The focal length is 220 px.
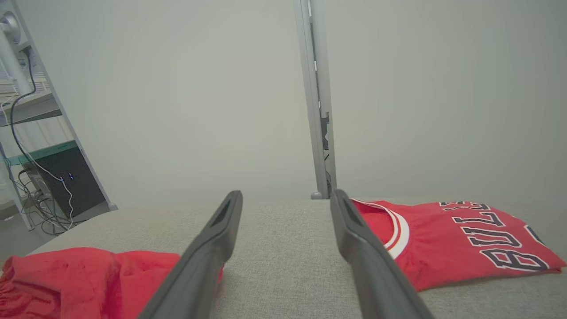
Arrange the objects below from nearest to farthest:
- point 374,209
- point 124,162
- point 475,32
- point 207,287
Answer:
point 207,287 → point 374,209 → point 475,32 → point 124,162

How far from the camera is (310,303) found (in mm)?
234

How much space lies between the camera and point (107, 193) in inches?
39.39

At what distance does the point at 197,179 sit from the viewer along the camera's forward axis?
2.826 feet

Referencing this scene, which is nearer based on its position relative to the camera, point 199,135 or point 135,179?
point 199,135

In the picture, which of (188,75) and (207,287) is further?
(188,75)

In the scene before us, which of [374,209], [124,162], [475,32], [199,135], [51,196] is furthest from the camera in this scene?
[51,196]

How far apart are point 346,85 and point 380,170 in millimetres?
291

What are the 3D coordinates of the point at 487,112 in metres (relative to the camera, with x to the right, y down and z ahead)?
(0.557, -0.127, 0.576)

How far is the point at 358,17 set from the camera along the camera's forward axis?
0.565m

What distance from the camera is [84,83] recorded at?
2.639 feet

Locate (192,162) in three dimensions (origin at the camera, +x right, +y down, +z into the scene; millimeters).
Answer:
(-344, 15, 838)

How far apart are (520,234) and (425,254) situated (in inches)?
5.19

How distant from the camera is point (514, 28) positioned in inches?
19.41

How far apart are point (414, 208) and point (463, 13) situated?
526mm

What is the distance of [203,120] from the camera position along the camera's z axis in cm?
76.1

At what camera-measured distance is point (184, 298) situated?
60mm

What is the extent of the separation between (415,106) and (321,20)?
355mm

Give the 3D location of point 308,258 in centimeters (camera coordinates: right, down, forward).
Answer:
(3.6, 13.5, 29.7)

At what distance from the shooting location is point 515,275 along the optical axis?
22.4cm

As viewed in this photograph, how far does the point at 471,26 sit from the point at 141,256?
0.835 meters

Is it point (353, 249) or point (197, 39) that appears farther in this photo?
point (197, 39)

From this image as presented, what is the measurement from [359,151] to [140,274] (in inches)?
24.73
